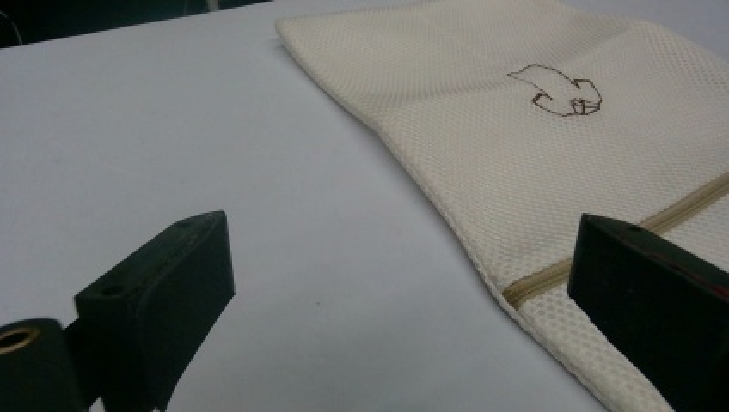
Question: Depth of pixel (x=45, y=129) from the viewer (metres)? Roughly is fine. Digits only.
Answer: 0.24

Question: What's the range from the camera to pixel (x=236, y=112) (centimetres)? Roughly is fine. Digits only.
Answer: 26

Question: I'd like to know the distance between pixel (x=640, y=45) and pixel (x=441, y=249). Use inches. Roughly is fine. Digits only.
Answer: 11

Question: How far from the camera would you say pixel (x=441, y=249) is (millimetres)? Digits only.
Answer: 189

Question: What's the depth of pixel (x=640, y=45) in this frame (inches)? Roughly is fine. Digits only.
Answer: 13

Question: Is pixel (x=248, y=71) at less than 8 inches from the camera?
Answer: No.

